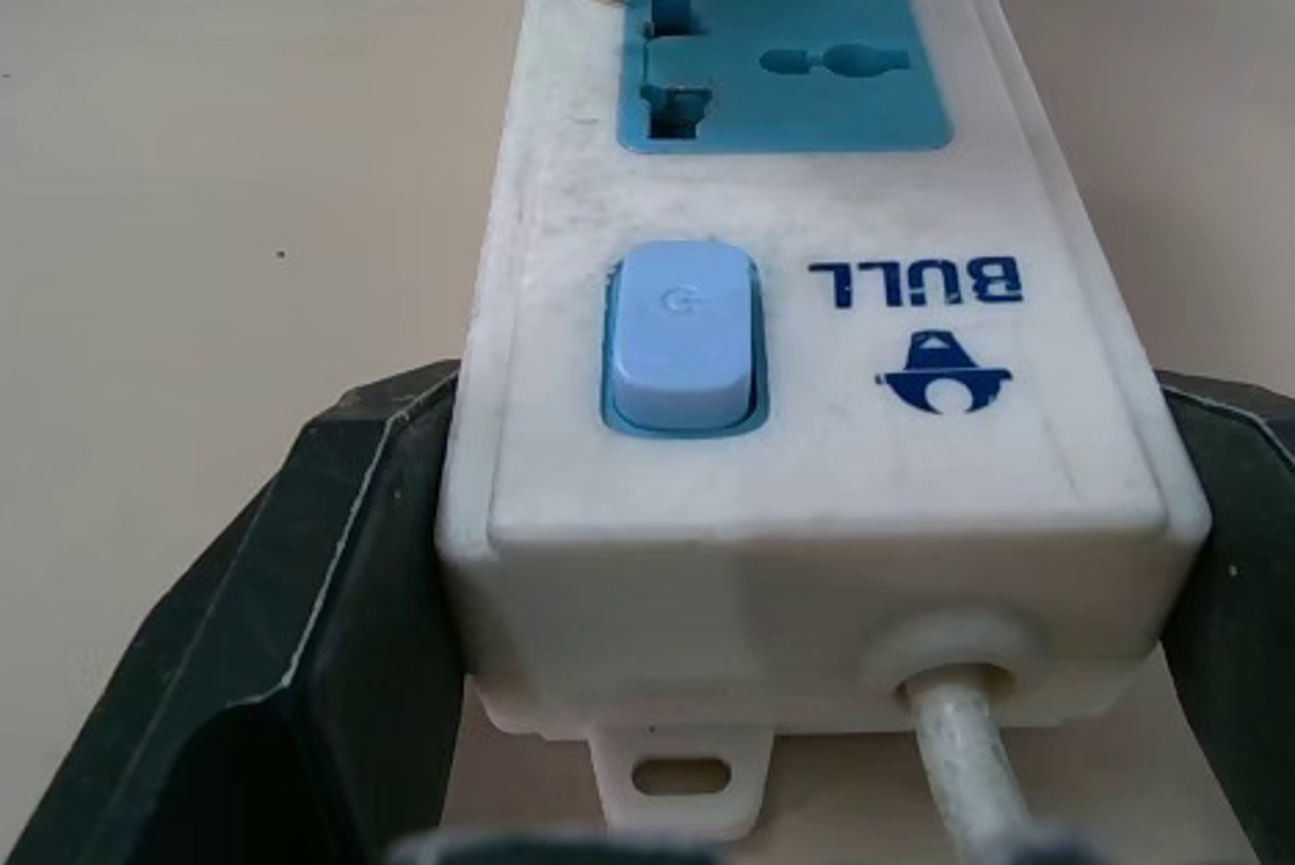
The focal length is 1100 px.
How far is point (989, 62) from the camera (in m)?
0.111
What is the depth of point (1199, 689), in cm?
8.0
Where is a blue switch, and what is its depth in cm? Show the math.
Location: (677, 341)
Edges: (606, 338), (760, 338)
Span in the image = 760 - 606 = 154 px
Real span ≈ 1.1 cm
Distance from the camera = focal length · real span / span in the image = 1100 · 1.1 / 154 = 7.9 cm
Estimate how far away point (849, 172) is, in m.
0.097
